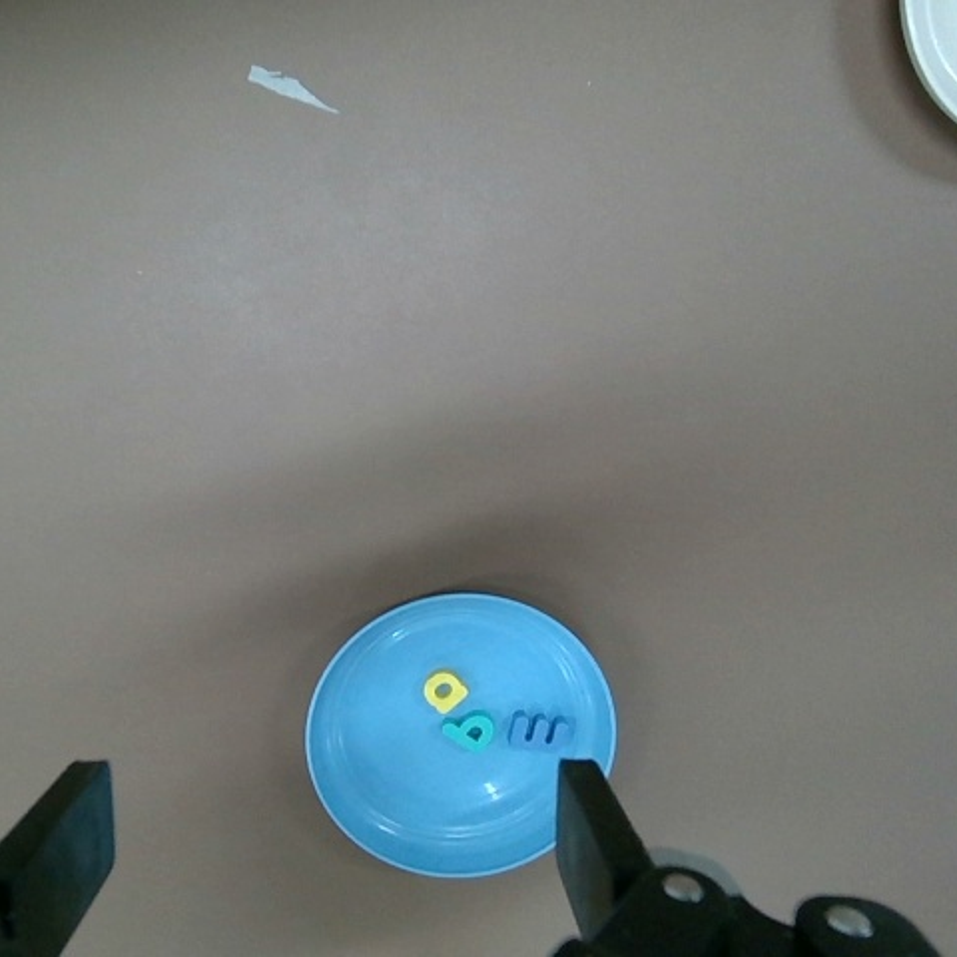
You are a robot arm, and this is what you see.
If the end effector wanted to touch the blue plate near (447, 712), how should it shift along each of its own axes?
right 5.1cm, down 11.6cm and forward 33.4cm

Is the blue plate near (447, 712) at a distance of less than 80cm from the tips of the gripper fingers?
yes

